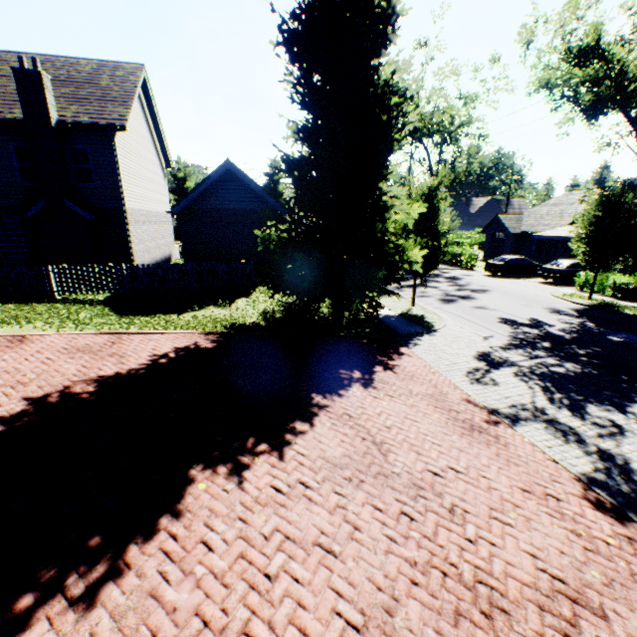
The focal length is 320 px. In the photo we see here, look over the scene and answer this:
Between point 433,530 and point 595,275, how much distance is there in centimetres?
2008

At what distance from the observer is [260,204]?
1656cm

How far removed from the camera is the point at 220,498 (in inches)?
173

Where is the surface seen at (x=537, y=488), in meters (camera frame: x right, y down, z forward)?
(3.66, 2.83, 5.31)

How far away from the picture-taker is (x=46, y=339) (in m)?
9.03

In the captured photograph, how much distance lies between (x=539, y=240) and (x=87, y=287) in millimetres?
40619

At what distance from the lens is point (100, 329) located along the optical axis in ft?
33.7

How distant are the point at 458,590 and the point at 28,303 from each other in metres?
15.7

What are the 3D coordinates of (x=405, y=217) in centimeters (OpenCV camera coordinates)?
(302, -350, 1103)

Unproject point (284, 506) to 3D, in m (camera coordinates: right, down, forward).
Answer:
(-0.47, 2.58, 4.38)

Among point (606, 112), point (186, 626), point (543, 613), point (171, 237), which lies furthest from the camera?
point (171, 237)

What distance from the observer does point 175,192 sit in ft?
124

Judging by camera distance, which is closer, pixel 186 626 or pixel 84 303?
pixel 186 626

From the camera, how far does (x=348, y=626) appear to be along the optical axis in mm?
3117

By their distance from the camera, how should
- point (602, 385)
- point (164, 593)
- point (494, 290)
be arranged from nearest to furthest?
point (164, 593) → point (602, 385) → point (494, 290)

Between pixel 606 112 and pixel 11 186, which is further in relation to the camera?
pixel 606 112

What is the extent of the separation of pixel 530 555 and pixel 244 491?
12.7ft

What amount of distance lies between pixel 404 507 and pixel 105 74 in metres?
23.2

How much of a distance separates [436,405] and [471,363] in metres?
3.26

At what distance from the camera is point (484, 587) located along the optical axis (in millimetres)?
3637

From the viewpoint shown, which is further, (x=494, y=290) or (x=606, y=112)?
(x=494, y=290)

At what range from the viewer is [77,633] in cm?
283

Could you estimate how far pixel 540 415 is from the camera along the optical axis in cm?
741
